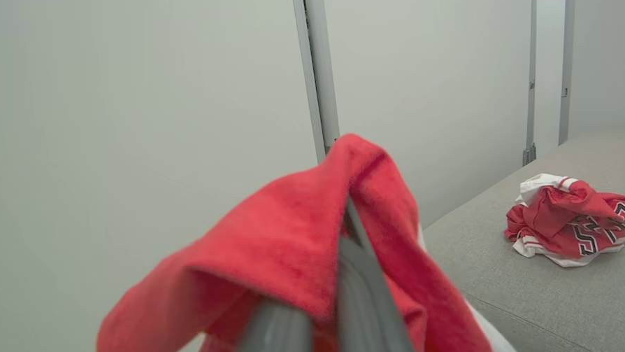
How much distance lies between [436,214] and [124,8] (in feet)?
3.250

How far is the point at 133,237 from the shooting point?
58.7 centimetres

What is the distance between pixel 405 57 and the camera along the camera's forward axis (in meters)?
0.896

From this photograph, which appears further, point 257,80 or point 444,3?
point 444,3

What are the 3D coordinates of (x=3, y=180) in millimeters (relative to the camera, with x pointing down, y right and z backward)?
(7, -421, -476)

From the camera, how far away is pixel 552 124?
4.496 feet

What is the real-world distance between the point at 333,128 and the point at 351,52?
18.1 centimetres

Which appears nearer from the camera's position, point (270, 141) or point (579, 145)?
point (270, 141)

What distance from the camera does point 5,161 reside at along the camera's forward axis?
1.555ft

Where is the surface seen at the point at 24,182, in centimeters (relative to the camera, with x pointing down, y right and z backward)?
(0.9, -40.4, -49.0)

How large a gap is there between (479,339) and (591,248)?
0.480 meters

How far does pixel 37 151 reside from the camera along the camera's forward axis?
1.619 ft

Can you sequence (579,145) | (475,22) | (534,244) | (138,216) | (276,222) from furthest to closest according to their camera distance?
(475,22) → (579,145) → (138,216) → (534,244) → (276,222)

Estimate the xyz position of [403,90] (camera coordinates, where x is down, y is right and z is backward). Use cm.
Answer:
(-23.2, 24.8, -91.6)

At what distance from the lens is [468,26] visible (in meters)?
1.036

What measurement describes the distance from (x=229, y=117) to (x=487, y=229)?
511mm

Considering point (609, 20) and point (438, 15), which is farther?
point (609, 20)

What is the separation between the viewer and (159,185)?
598mm

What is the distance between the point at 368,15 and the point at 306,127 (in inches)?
12.31

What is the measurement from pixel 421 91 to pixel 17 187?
2.972 feet

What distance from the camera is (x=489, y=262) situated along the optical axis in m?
0.508

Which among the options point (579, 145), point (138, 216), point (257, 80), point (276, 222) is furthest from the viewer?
point (579, 145)

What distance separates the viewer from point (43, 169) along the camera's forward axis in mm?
501
